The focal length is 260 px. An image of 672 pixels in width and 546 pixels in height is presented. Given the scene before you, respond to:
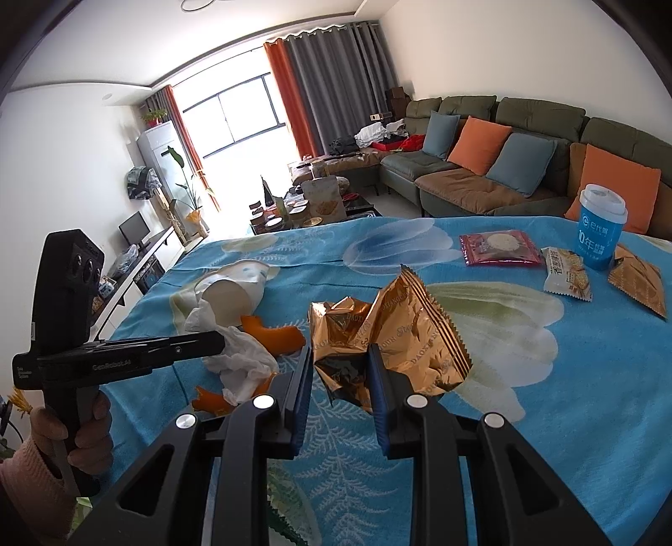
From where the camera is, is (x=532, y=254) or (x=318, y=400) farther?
(x=532, y=254)

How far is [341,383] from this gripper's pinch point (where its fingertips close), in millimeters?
15

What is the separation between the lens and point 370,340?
0.414 ft

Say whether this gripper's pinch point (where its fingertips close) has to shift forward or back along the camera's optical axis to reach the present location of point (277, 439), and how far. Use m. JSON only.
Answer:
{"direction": "back", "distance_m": 0.064}

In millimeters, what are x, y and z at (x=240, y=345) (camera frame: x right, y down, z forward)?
(-74, 41, 181)

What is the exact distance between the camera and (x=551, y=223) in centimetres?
22.1

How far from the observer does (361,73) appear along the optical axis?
260.8 cm

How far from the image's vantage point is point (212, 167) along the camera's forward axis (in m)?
3.304

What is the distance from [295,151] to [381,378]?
3750mm

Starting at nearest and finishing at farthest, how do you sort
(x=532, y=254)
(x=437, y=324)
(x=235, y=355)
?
1. (x=437, y=324)
2. (x=235, y=355)
3. (x=532, y=254)

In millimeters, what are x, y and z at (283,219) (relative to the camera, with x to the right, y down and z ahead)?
(-254, -330, 1139)

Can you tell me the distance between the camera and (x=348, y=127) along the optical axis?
10.120ft

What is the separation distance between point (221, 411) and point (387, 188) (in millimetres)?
2388

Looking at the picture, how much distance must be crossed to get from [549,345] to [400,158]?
2061mm

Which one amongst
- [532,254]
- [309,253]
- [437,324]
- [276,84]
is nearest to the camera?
[437,324]

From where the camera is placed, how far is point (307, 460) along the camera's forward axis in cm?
12.7

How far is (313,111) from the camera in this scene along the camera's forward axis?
2.873 m

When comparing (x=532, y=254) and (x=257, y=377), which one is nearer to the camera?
(x=257, y=377)

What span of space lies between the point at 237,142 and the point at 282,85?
1112 mm

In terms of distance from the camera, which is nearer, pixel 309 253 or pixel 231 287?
pixel 231 287

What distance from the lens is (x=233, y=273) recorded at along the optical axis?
25.6 centimetres

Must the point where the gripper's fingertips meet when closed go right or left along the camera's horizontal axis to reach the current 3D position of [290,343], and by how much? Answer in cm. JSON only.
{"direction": "left", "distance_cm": 3.8}

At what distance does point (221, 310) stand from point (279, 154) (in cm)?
393.5

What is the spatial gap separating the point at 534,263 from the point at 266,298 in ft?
0.883

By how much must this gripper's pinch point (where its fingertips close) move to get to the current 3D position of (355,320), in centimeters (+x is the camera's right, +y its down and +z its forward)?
(0.8, -2.1, 0.7)

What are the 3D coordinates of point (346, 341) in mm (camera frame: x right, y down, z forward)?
(4, 25, 126)

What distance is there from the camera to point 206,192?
10.353ft
